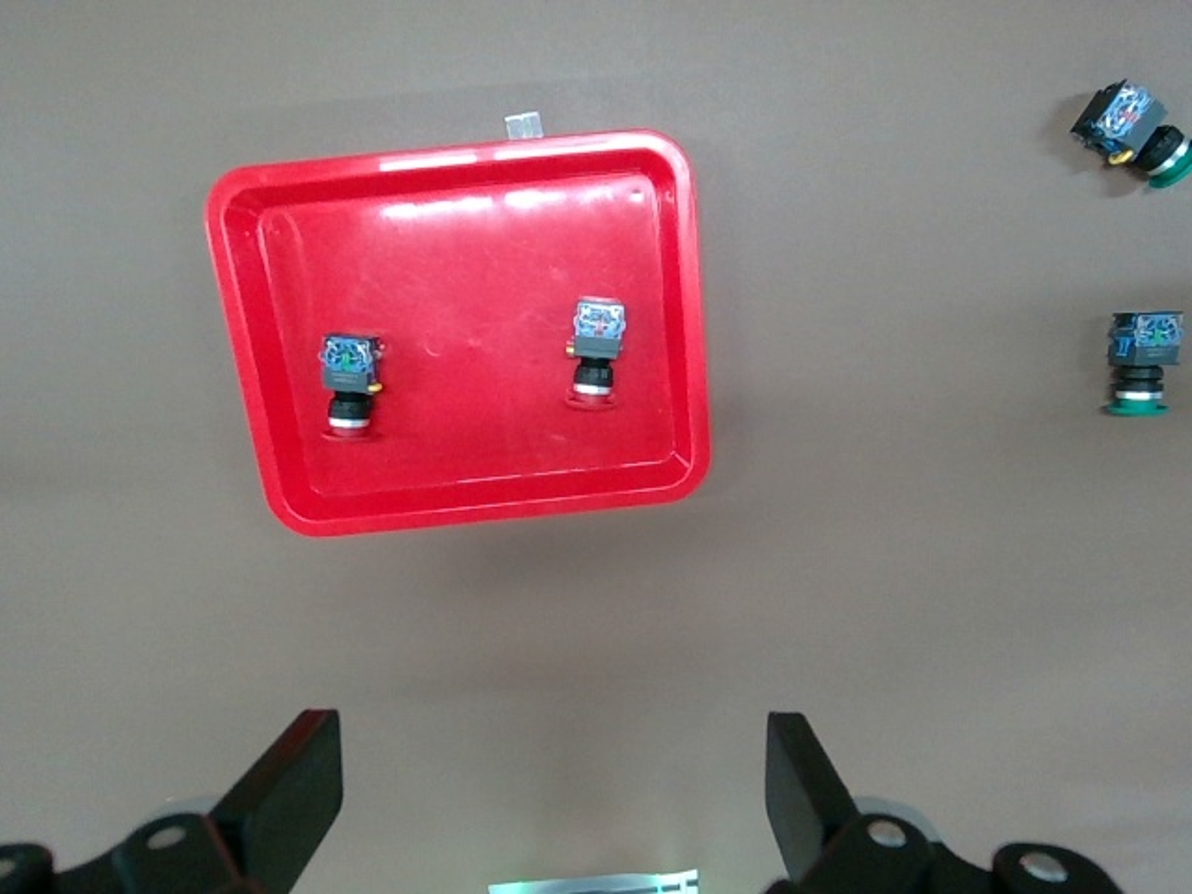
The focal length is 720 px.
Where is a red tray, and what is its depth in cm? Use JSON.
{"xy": [460, 252], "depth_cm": 51.9}
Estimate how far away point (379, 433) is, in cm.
54.9
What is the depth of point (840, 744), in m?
0.637
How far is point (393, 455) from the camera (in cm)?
55.4
